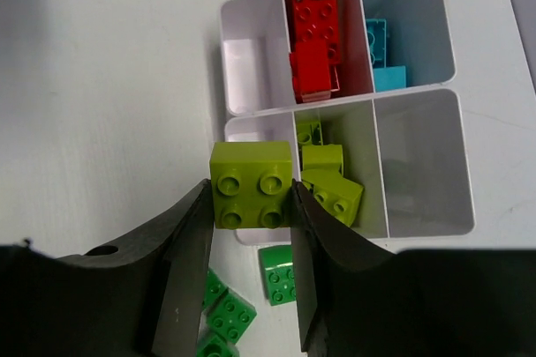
Query: After rotating the image 180 degrees, would the green brick @ (251, 172) be shown lower than the dark green lego @ (229, 319)?
(1) no
(2) yes
Result: 2
Query: Suppose a sound pulse were emitted from the camera. Which would it hit later, the green brick @ (251, 172) or the dark green lego @ (229, 319)?
(1) the dark green lego
(2) the green brick
Result: 1
